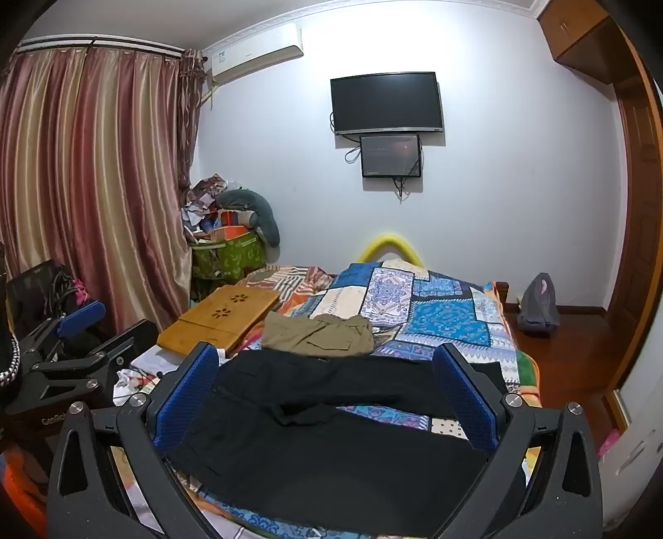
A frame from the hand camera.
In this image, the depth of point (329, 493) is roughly 0.25 m.
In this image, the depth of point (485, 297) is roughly 0.78 m.
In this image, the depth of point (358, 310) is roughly 0.88 m.
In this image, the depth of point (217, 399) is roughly 0.44 m.
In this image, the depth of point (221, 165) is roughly 2.02 m.
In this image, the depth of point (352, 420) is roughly 0.38 m.
